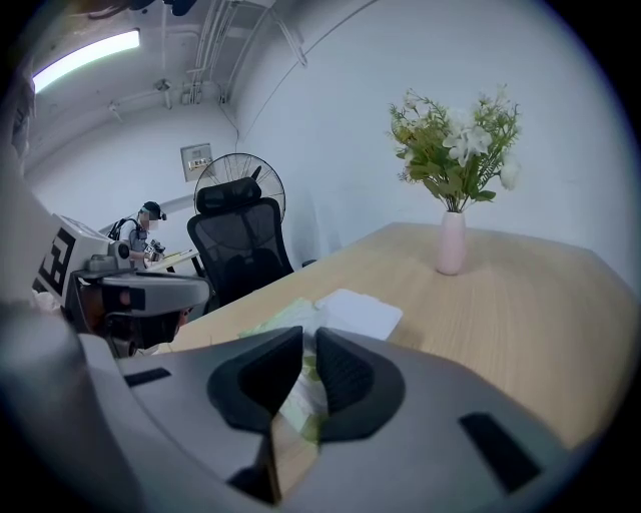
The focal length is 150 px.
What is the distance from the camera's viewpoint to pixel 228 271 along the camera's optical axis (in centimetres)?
76.4

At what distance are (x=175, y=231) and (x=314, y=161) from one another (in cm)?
212.0

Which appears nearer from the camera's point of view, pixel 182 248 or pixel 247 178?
pixel 247 178

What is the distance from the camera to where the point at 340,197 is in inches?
38.82

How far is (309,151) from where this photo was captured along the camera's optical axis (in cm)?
102.1

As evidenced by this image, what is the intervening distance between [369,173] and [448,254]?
2.287ft

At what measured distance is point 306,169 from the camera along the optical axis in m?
1.12

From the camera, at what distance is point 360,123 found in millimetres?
663

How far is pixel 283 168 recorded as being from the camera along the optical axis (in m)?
1.33

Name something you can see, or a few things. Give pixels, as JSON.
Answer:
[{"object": "strip light", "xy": [86, 55]}, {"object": "person", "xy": [148, 227]}, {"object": "standing fan", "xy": [239, 175]}]

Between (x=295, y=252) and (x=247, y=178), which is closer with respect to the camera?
(x=247, y=178)

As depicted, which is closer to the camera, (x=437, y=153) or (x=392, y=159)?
(x=437, y=153)

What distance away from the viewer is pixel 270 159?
4.751 feet

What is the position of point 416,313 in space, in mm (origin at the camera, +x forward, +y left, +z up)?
(194, -153, -87)

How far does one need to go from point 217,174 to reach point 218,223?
0.55 m

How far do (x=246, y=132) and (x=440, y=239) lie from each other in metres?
2.49

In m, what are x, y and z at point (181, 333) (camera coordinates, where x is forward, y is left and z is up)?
(0.229, 0.271, -0.159)

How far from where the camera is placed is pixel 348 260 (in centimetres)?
41.7
